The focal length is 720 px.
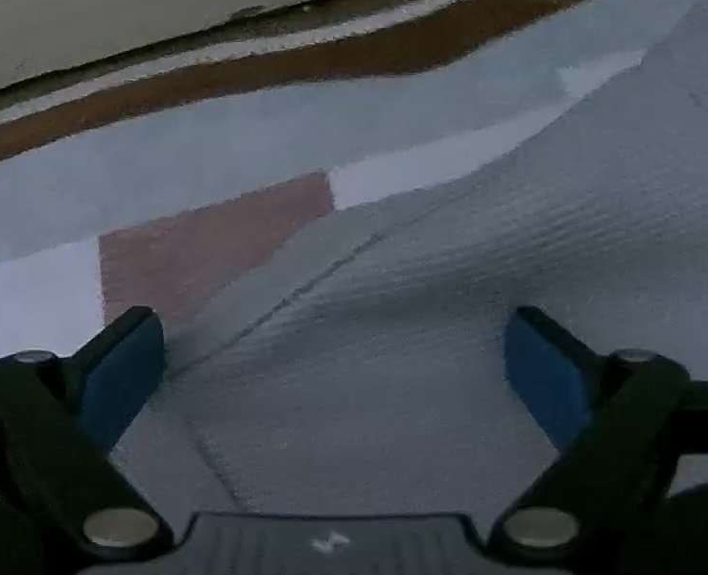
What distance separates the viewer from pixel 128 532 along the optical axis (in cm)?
6.6

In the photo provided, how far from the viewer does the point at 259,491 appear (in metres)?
0.160

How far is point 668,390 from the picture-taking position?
97mm

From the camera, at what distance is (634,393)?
9.5 cm

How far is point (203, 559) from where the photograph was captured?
6.2 centimetres

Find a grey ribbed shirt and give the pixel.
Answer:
(654, 232)

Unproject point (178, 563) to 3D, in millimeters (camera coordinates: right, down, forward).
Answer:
(-16, 26, 61)

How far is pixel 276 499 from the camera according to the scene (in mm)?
160

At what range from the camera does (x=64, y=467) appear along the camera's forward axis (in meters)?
0.076

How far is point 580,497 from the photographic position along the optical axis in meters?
0.073
